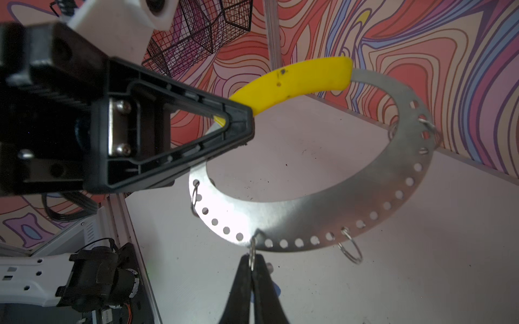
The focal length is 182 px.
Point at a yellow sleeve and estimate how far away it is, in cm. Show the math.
Position in the image: (291, 83)
Endpoints: (287, 66), (295, 97)
Size in the image = √((295 − 287)² + (97 − 66)²) = 32 px
True size ≈ 1.7 cm
Depth = focal length × true size ÷ size in the image = 182 × 1.7 ÷ 32 = 9.7 cm
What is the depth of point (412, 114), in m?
0.094
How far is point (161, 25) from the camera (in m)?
0.135
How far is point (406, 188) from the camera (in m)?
0.093
